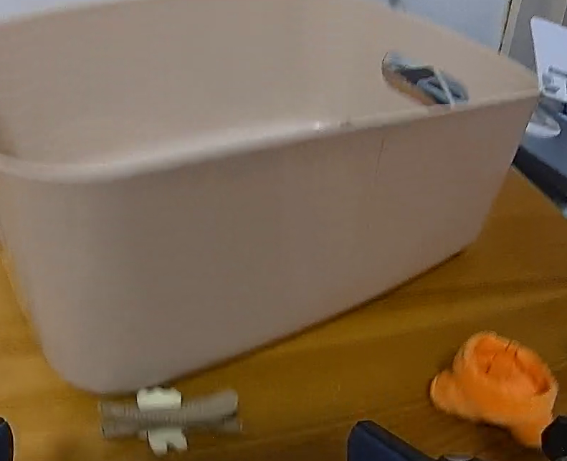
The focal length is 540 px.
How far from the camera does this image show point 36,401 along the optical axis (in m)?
0.201

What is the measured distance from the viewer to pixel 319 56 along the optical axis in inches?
15.82

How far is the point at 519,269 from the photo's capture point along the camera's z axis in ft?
1.087

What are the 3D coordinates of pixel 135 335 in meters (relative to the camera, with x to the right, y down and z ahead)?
(-0.052, 0.037, 0.181)

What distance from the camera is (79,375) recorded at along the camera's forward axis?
0.193 m

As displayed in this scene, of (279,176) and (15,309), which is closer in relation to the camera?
(279,176)

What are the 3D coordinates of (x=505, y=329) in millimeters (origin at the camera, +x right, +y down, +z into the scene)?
(129, 52, 283)

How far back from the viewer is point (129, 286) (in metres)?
0.163

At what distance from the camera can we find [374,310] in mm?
278

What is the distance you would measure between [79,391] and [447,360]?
17.9 cm

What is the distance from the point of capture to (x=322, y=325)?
263mm

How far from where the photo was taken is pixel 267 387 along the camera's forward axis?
22.8 centimetres

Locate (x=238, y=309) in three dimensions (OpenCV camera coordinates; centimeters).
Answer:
(-1.7, 3.0, 20.4)

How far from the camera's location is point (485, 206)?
299 millimetres

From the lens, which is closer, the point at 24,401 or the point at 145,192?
the point at 145,192

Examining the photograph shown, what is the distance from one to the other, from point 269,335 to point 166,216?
9.9cm

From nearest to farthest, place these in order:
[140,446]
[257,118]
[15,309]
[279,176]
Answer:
[279,176] < [140,446] < [15,309] < [257,118]

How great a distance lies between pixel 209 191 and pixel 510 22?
85.0cm

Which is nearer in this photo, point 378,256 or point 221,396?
point 221,396

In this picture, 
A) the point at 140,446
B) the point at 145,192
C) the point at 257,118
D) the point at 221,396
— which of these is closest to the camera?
the point at 145,192

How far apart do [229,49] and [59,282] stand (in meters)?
0.253

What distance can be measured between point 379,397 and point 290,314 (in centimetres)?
5.7

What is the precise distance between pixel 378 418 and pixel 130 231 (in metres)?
0.141
